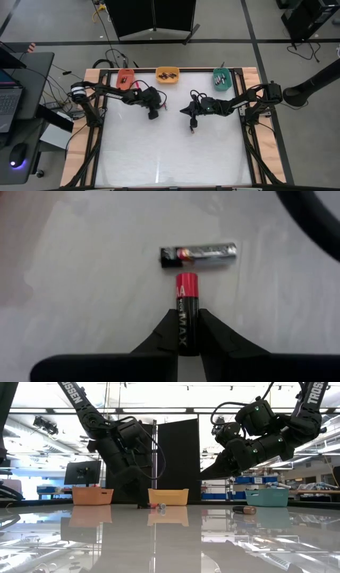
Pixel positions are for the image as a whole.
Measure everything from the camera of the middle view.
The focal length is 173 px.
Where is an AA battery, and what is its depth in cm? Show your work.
Pixel: (187, 320)
Endpoints: (186, 272), (189, 355)
Span in pixels = √((189 − 186)² + (355 − 272)²) = 83 px
Actual span ≈ 4.6 cm
Distance from the camera = focal length × actual span ÷ span in pixels = 173 × 4.6 ÷ 83 = 9.6 cm
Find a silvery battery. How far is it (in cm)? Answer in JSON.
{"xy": [198, 255], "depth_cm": 10.4}
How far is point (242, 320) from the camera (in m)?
0.107
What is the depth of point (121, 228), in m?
0.123
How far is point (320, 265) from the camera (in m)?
0.114
